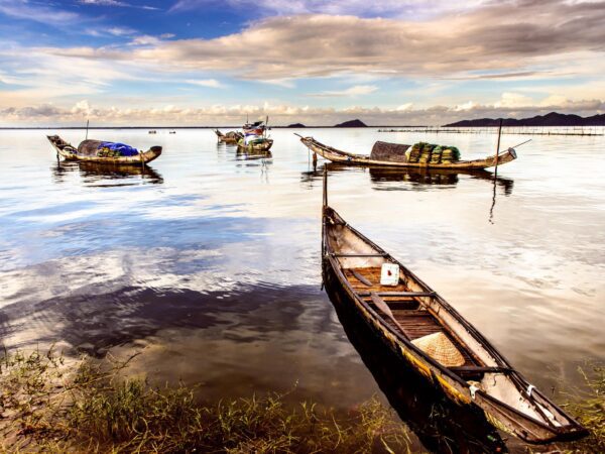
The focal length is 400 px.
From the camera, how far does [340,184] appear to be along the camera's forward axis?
118 ft

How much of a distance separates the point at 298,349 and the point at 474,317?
470cm

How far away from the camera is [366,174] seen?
43.2m

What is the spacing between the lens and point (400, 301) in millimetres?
9695

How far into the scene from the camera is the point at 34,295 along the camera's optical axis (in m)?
11.5

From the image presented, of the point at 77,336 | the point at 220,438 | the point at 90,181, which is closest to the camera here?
the point at 220,438

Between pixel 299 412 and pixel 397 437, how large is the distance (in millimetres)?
1650

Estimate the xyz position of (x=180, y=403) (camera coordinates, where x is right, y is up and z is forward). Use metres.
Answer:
(-2.03, -2.94, 6.61)

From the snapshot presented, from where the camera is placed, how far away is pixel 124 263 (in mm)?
14312

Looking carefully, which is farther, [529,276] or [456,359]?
[529,276]

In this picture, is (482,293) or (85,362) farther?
(482,293)

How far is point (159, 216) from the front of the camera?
22.4 m

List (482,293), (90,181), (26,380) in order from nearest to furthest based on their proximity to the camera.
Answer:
(26,380), (482,293), (90,181)

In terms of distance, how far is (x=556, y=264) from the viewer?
13719 mm

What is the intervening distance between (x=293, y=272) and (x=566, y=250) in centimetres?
1061

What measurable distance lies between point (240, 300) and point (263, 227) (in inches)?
343

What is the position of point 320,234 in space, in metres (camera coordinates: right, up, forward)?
(0.82, -0.35, 18.42)

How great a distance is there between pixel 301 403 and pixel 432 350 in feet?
8.16

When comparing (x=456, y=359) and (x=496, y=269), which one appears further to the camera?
(x=496, y=269)

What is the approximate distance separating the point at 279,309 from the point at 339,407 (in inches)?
162

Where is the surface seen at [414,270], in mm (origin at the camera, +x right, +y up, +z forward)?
(3826, -1493, 13484)

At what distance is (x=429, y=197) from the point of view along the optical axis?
2798cm

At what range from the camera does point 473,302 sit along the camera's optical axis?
1104 centimetres
